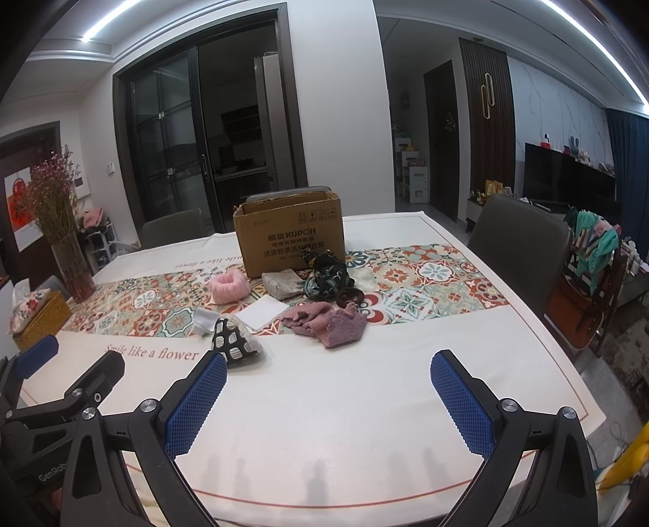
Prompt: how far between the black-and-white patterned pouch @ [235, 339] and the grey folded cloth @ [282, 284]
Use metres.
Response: 0.18 meters

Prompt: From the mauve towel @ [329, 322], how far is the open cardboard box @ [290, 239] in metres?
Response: 0.24 meters

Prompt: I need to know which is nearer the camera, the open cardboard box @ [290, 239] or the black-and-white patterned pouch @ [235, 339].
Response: the black-and-white patterned pouch

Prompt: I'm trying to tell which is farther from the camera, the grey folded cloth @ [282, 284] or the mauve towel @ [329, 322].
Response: the grey folded cloth

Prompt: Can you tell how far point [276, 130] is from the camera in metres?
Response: 1.57 meters

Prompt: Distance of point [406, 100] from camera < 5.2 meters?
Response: yes

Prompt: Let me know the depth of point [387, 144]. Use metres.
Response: 1.46 meters

